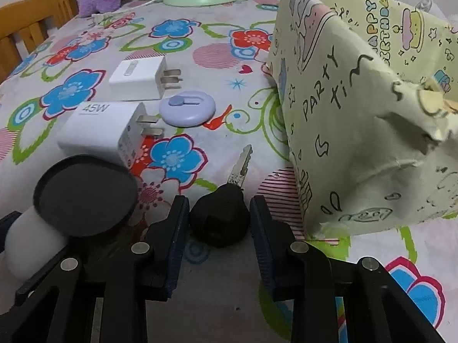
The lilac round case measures 4.3 cm across.
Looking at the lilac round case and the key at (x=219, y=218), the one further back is the lilac round case.
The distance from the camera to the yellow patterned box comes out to 4.5 cm.
